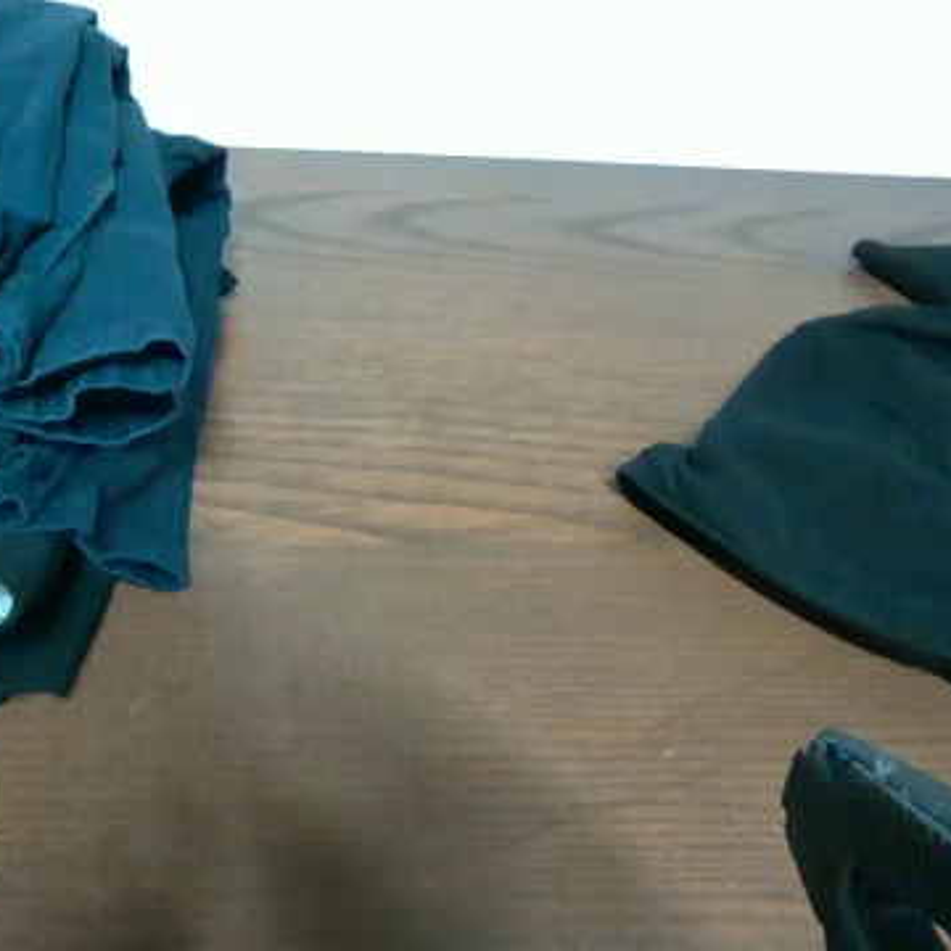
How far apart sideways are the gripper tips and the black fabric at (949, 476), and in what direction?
From here, 8.8 in right.
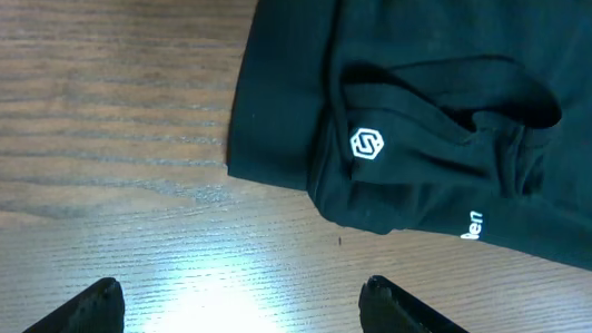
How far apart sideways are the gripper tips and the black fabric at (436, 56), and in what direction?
From here, 4.9 in right.
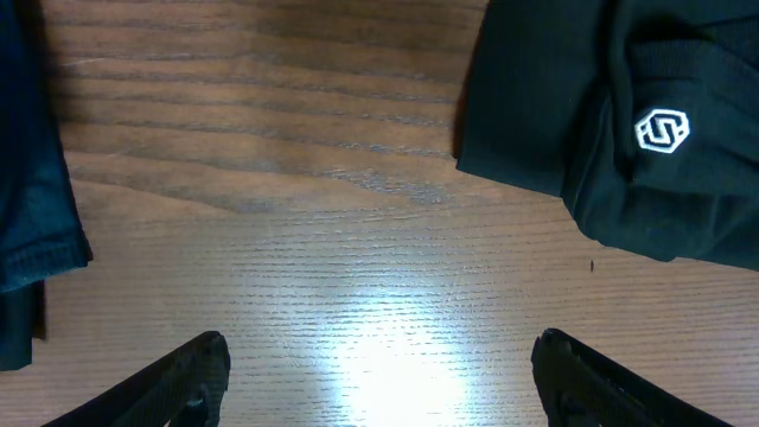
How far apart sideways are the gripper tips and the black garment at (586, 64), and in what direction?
From here, 3.6 in right.
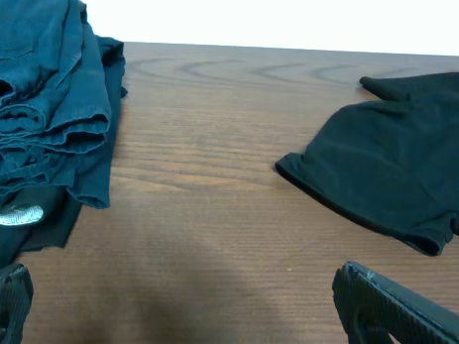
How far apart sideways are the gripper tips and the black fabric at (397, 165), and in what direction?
From here, 8.7 in right.
